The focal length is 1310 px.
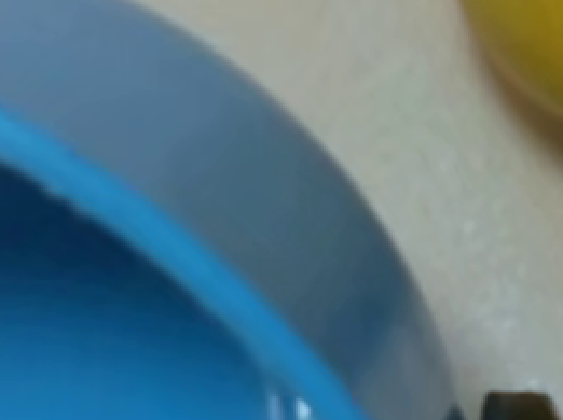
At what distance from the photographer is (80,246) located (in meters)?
0.144

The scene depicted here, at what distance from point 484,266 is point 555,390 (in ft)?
0.072

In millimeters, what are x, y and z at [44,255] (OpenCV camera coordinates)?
(-25, 5, 145)

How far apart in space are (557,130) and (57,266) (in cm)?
8.5

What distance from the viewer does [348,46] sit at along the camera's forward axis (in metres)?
0.198

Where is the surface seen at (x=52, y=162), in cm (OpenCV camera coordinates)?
(-1.4, -0.3, 8.6)

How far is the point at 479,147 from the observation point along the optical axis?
0.197 metres

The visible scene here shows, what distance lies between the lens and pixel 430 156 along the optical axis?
19.8cm

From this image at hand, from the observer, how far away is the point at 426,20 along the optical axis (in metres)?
0.197

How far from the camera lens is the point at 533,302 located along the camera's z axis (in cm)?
19.7

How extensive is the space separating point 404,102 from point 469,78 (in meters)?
0.010

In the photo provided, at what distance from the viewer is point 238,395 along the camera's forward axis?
0.145 meters

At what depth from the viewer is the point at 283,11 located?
198 mm

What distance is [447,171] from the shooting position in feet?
0.648

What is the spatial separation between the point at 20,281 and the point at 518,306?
82 millimetres

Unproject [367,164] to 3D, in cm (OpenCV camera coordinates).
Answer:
(1.3, -0.7, 19.8)
